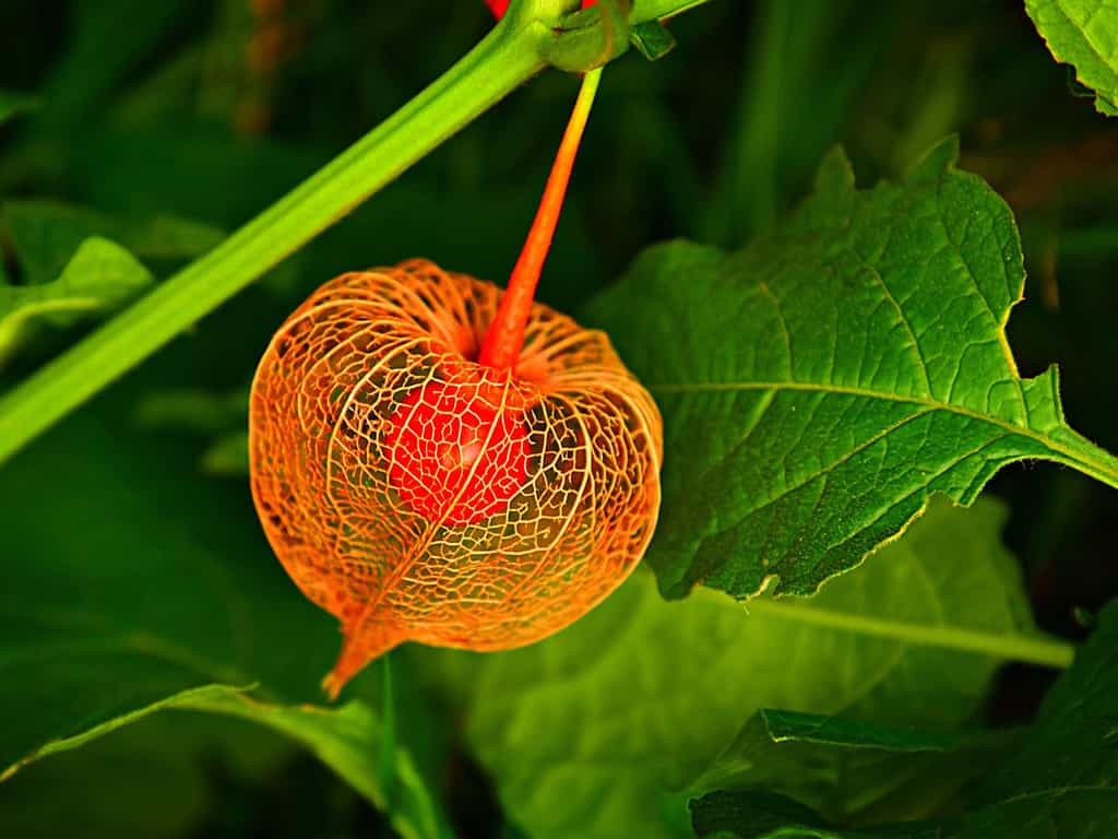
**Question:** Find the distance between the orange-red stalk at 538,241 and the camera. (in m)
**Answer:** 0.184m

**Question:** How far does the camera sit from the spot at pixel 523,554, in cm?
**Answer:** 18.6cm

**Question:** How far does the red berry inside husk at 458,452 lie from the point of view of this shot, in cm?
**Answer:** 18.2cm

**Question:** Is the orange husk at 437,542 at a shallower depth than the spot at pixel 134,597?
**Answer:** Yep

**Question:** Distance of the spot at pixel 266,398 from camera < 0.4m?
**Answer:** Yep

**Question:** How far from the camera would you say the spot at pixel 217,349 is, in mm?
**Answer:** 275mm

